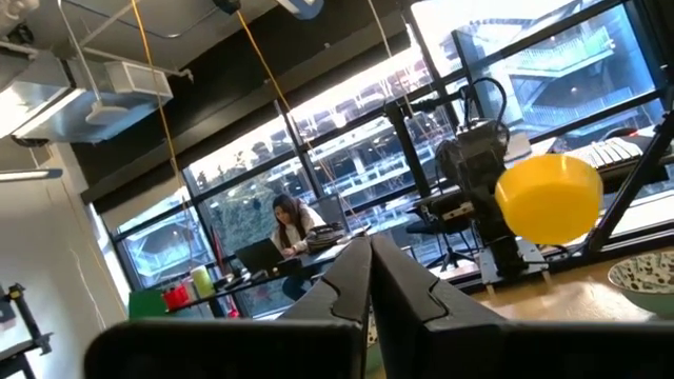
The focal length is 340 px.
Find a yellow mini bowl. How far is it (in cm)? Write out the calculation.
Position in the image: (551, 188)
Opposite edges: (548, 155), (548, 243)
Size in pixels = 243 - 155 = 88 px
Real size ≈ 12.2 cm
Distance from the camera = focal length * real size / size in pixels = 340 * 12.2 / 88 = 47.1 cm
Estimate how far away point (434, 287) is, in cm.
6.9
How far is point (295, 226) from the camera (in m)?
2.667
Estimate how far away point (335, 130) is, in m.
3.328
